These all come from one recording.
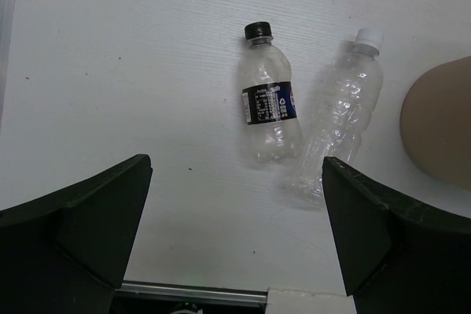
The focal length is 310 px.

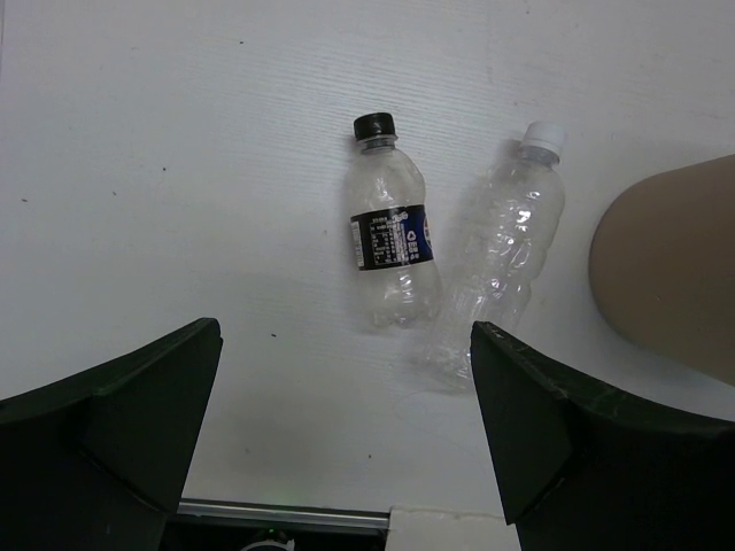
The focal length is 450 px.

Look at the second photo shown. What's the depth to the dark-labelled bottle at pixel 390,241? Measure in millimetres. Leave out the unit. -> 314
